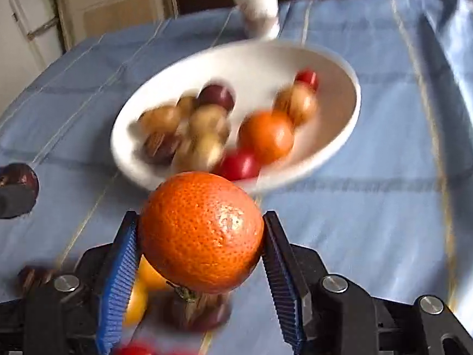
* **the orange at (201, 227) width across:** 41 millimetres.
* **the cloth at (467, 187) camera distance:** 202 millimetres.
